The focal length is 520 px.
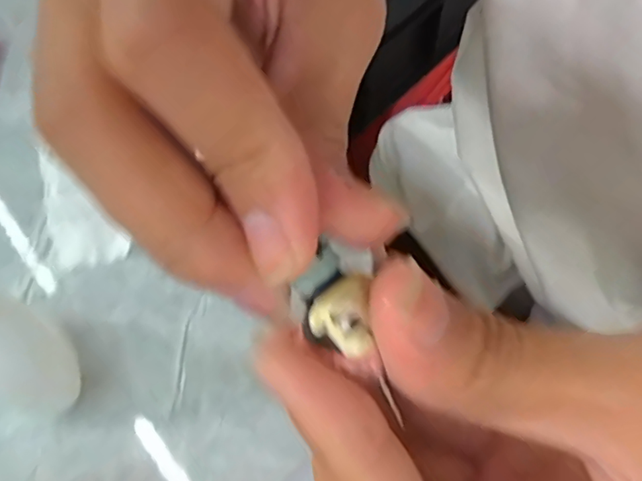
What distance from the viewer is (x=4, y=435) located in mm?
157

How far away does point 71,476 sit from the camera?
152mm

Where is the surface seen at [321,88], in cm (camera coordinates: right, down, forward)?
(0.0, -2.9, 9.8)

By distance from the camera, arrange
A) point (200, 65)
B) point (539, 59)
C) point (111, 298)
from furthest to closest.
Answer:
point (539, 59)
point (111, 298)
point (200, 65)

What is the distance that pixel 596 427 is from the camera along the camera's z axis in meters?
0.087

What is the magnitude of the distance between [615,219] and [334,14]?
0.551ft

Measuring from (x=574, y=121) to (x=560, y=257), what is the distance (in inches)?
2.88

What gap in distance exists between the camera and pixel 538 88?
21.1 centimetres

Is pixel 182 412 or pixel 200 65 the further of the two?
pixel 182 412

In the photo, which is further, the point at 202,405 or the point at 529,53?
the point at 529,53

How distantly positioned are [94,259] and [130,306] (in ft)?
0.079

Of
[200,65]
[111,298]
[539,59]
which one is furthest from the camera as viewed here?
[539,59]

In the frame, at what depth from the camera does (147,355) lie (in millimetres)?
170

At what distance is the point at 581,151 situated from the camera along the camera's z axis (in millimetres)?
212

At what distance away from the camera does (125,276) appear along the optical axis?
18.3cm

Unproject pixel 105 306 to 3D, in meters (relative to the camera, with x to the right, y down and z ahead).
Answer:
(-0.076, 0.023, 0.178)

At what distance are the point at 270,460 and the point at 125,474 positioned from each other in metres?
0.044

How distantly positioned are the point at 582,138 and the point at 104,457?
205mm

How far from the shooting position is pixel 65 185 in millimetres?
201

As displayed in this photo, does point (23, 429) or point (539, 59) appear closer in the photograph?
point (23, 429)

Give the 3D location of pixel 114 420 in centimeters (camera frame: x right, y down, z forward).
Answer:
(-6.5, 5.7, 16.0)

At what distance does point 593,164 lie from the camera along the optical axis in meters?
0.211

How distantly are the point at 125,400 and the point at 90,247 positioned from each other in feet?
0.193
